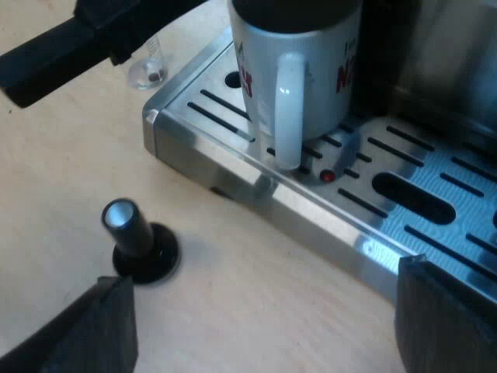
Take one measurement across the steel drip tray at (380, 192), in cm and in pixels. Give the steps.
Real size: about 10.4 cm
Edges: (298, 240), (372, 117)
Size in the image = sqrt((372 - 298)^2 + (240 - 117)^2) = 144 px
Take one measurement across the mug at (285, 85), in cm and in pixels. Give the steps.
Real size: about 7.3 cm
Edges: (242, 85), (351, 85)
Size in the image = 351 - 242 = 109 px
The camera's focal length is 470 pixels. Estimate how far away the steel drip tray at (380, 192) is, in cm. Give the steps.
Depth = focal length * real size / size in the image = 470 * 10.4 / 144 = 33.9 cm
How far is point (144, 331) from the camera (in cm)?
33.8
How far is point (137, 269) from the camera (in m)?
0.352
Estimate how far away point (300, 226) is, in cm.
33.0
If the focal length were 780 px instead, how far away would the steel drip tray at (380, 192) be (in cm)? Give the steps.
Depth = focal length * real size / size in the image = 780 * 10.4 / 144 = 56.3 cm
